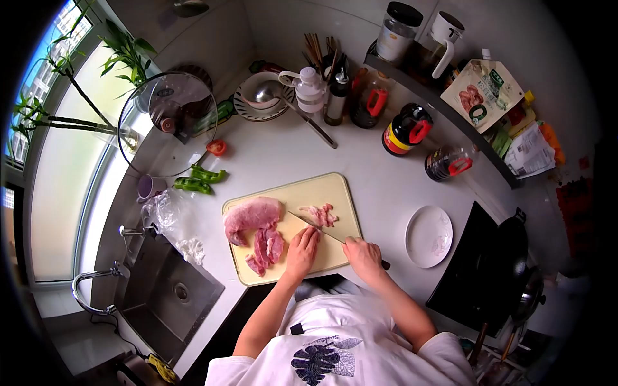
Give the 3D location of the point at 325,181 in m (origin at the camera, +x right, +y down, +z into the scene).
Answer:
(0.061, -0.026, 0.587)

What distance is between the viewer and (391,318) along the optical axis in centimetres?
37.6

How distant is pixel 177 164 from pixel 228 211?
0.996ft

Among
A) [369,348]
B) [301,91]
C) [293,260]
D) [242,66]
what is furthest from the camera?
[242,66]

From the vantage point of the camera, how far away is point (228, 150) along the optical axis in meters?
0.62

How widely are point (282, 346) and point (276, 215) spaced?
1.181 feet

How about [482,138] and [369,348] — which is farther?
[482,138]

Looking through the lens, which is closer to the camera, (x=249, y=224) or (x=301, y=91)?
(x=301, y=91)

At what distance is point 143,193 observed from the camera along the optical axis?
0.53 metres

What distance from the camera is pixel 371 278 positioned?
0.39m

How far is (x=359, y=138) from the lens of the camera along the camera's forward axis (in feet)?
2.08

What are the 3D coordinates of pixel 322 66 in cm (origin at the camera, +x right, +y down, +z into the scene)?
(5.2, -37.9, 51.8)

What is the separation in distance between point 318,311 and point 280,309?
0.09 metres

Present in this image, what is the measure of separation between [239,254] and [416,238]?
559 mm

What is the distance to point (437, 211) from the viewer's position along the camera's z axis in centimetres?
55.2

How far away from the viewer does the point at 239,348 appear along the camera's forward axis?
0.30 metres

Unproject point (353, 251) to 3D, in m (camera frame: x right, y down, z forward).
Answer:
(0.112, 0.143, 0.439)

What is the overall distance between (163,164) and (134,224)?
0.965 ft

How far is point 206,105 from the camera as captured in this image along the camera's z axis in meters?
0.63

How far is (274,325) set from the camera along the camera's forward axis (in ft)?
1.24

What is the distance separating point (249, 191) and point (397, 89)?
0.61m

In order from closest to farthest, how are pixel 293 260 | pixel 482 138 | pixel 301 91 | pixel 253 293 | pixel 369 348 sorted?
pixel 369 348 → pixel 482 138 → pixel 301 91 → pixel 293 260 → pixel 253 293

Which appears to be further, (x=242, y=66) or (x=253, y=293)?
(x=242, y=66)
